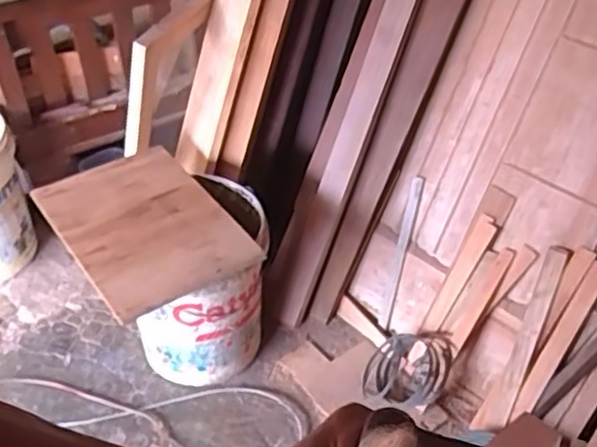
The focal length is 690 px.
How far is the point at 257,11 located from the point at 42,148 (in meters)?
0.711

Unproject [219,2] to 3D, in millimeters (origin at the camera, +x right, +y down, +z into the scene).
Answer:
(-169, -470, 1502)

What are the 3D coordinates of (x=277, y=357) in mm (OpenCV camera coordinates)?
(-48, 303, 1542)

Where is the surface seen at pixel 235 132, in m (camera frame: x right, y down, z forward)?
(-0.141, -0.204, 1.572)

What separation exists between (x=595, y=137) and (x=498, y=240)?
0.893 feet

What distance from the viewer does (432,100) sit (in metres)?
1.470

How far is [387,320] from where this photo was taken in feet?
5.149

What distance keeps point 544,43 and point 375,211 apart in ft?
1.613

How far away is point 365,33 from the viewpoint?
1.469 metres

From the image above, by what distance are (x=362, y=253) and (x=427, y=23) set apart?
0.518m

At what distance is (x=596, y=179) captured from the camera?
50.82 inches

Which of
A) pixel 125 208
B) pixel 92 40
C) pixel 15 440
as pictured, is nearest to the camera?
pixel 15 440

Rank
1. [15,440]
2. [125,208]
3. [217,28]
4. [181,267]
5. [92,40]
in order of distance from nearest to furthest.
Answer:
[15,440] → [181,267] → [125,208] → [217,28] → [92,40]

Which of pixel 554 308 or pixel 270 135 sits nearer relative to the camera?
pixel 554 308

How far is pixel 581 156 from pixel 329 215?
558mm

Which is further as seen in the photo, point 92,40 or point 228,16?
point 92,40

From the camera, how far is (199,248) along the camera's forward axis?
50.56 inches

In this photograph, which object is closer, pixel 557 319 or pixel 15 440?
pixel 15 440

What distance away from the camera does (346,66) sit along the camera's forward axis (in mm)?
1548

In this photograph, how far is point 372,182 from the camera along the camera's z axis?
155.0 centimetres

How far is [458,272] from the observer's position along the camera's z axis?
1476 millimetres

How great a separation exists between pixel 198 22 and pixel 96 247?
0.578 m

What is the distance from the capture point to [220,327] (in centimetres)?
137.4
